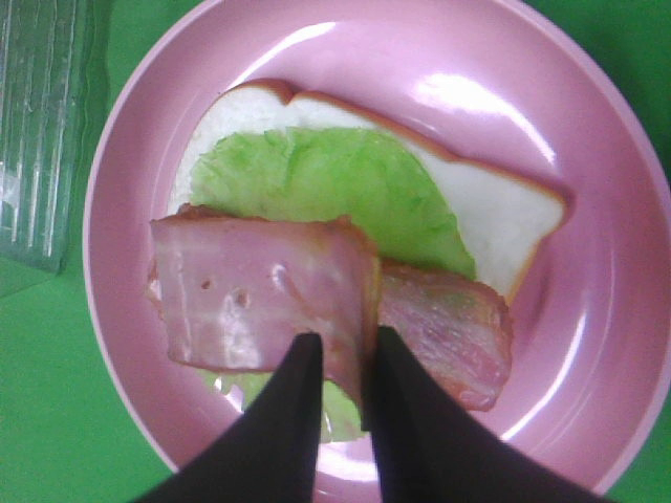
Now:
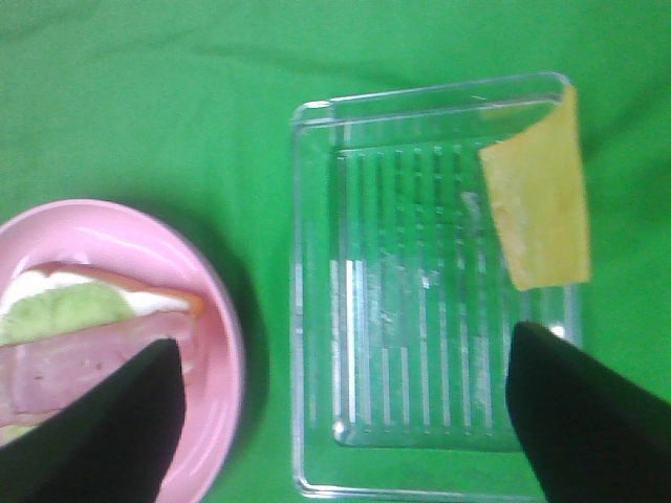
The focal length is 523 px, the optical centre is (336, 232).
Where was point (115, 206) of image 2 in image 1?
out of view
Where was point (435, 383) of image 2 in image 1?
out of view
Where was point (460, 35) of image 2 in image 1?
out of view
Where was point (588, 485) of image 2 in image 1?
on the gripper
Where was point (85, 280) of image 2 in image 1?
[356, 122]
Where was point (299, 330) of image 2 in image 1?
out of view
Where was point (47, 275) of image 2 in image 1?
[285, 100]
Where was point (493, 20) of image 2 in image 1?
out of view
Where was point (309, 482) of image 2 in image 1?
out of view
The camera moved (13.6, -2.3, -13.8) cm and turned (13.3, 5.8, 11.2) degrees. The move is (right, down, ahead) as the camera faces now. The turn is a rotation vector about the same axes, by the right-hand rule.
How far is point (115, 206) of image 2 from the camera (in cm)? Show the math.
In image 1: out of view, so can't triangulate
Estimated depth ~ 31.0 cm
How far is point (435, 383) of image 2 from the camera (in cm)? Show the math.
In image 1: out of view, so can't triangulate
Estimated depth ~ 28.9 cm
